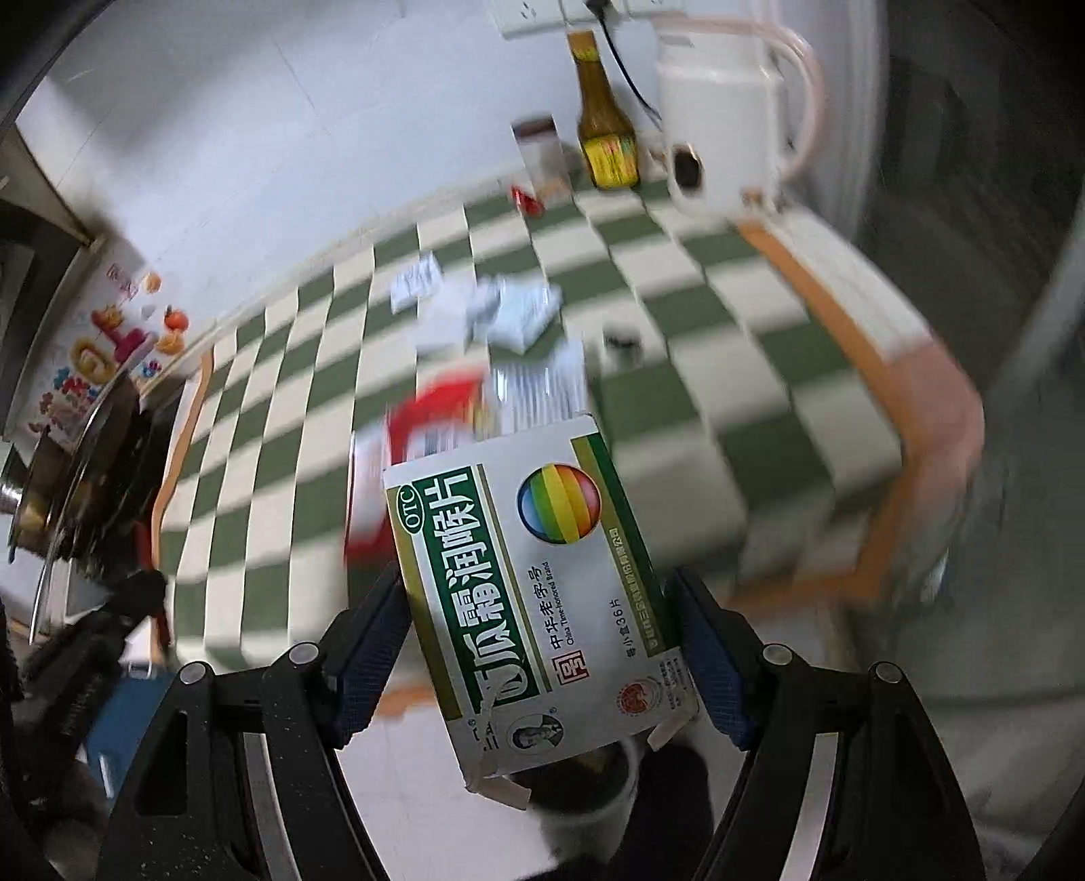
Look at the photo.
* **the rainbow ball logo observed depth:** 0.117 metres
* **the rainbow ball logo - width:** 0.023 metres
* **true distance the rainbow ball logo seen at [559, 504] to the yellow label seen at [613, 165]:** 0.557 metres
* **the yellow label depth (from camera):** 0.465 metres
